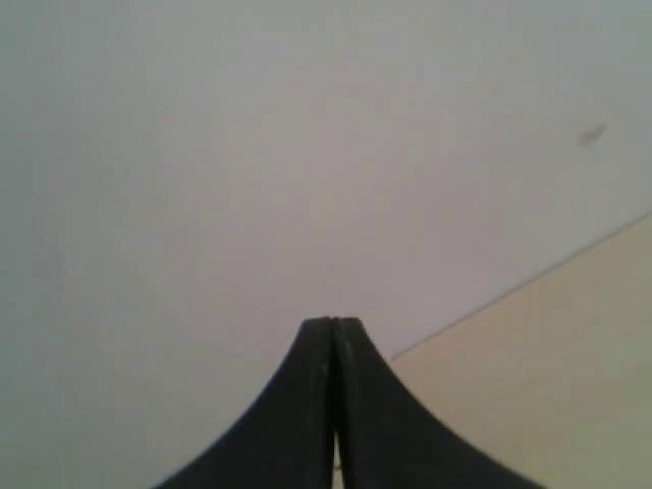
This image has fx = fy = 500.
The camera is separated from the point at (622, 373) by 0.408 metres.
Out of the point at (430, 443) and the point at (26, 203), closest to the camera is the point at (430, 443).
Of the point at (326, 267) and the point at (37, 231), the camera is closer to the point at (37, 231).
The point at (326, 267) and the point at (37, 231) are 0.227 metres apart.
